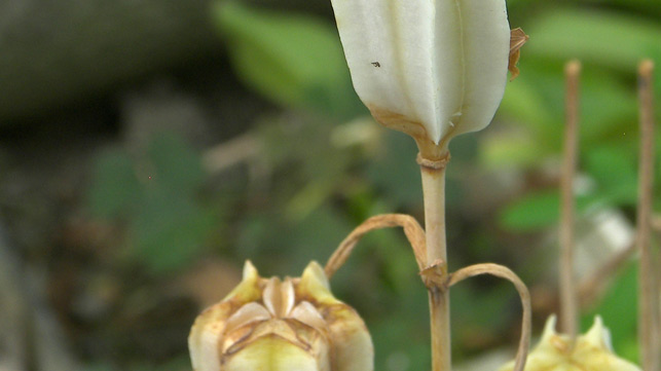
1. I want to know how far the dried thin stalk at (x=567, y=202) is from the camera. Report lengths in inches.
10.1
